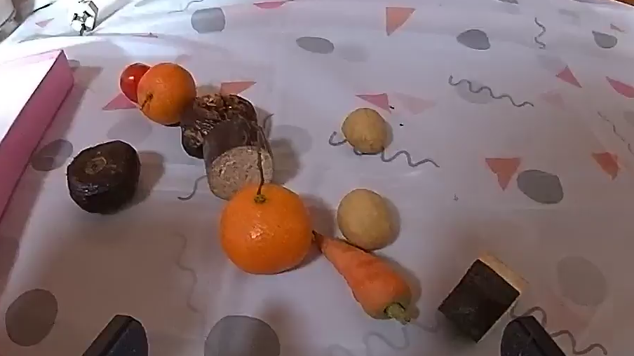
1. Suppose a robot labels objects in order along a horizontal pass, and the pale round fruit located at (365, 218) gets a later label than the red tomato-like fruit located at (127, 81). Did it start at the left or right?
(A) left
(B) right
(A) left
2. Would the claim 'the red tomato-like fruit located at (127, 81) sits to the left of the carrot from the camera's view' be a mistake?
(A) yes
(B) no
(B) no
